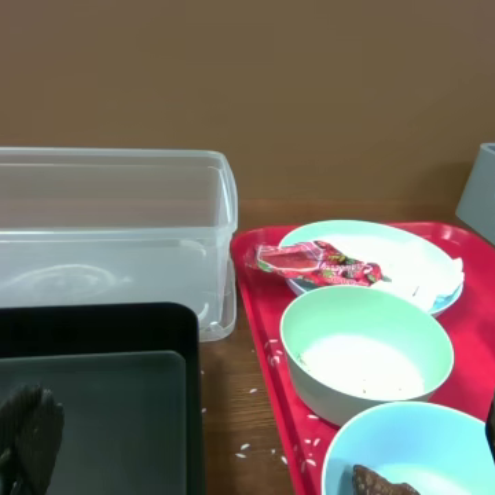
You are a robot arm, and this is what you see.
Operator: To drop the tray located at column 488, row 363 out of the shot soonest, which way should the camera pan, right or left?
Robot: left
Operator: Suppose you stand behind the camera facing the same way. Which shoulder, right or left, is the tray located at column 488, row 363 farther from?
Robot: left
Operator: To slide the pale blue plate located at column 415, row 440 toward the centre of the photo, which side of it should you push on, left or right?
Robot: right
